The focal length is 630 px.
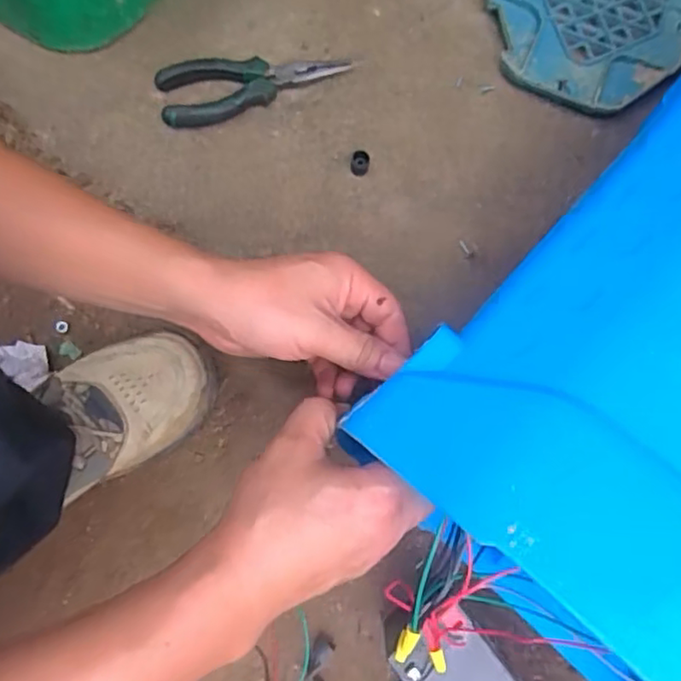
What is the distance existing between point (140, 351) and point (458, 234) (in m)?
0.28

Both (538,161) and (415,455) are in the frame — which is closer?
(415,455)

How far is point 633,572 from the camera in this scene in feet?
0.87

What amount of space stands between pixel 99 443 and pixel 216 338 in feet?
0.64

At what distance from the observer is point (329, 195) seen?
49.6 centimetres

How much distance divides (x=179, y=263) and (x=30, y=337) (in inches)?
13.06

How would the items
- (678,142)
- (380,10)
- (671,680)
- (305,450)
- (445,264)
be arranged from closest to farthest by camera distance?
(671,680), (305,450), (678,142), (445,264), (380,10)

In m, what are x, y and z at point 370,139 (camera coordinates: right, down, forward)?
(0.025, -0.165, 0.517)

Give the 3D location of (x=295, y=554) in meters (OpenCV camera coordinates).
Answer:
(-0.021, 0.098, 0.290)

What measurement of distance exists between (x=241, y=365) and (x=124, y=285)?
0.24 metres

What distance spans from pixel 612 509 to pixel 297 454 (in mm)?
146

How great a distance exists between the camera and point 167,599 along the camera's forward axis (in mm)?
280

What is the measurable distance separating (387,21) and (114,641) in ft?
1.66

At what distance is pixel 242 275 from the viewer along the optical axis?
0.35 metres

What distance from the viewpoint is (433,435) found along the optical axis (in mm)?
301

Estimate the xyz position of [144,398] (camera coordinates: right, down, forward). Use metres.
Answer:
(-0.163, 0.048, 0.524)

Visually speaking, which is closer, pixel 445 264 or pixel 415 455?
pixel 415 455

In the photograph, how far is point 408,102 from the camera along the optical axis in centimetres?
51.9

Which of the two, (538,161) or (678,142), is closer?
(678,142)

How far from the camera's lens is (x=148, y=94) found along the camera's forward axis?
526mm

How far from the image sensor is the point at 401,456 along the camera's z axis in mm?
297

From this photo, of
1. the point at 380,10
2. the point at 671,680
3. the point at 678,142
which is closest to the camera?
the point at 671,680

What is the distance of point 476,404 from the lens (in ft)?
1.00
